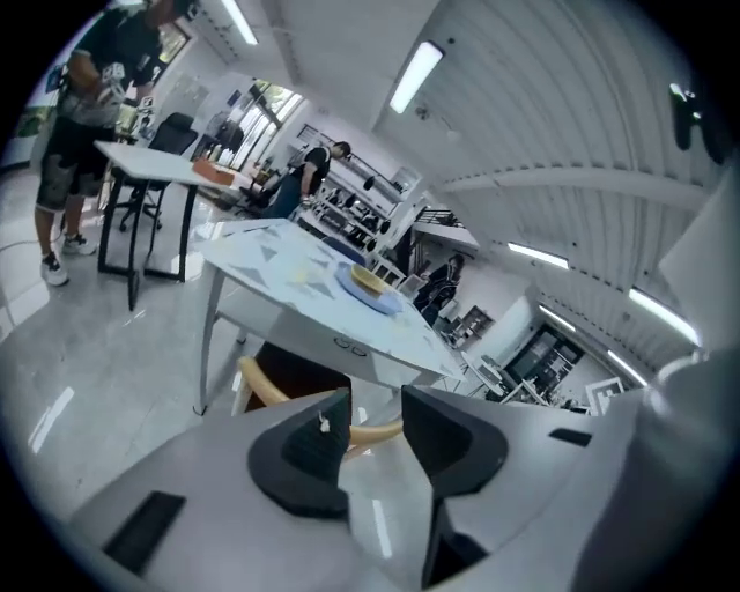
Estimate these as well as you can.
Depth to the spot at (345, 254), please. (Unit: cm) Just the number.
98.5
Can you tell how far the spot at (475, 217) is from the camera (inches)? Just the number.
137.2
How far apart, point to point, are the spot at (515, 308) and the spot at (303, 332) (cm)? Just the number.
502.0
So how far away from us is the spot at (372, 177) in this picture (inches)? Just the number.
101.0
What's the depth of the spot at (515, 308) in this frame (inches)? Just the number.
147.7
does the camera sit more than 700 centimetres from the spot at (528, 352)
No.
